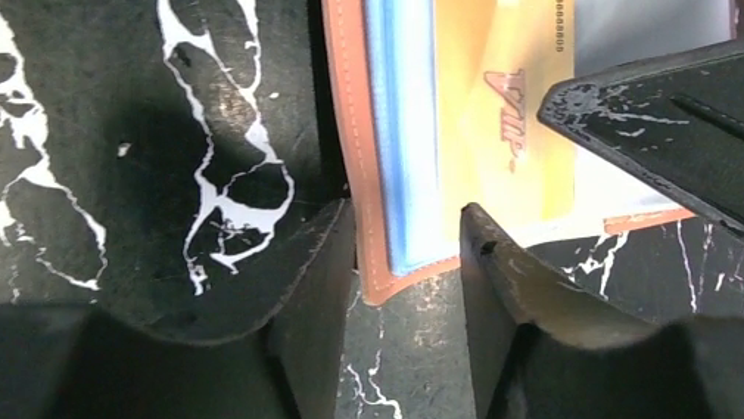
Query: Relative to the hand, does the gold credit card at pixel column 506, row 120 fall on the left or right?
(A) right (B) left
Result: A
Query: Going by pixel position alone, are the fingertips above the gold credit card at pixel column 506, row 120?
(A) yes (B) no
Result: B
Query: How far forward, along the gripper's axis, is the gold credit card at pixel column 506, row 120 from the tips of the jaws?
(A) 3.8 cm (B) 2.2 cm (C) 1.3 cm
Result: A
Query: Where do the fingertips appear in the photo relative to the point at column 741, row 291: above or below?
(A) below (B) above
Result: B
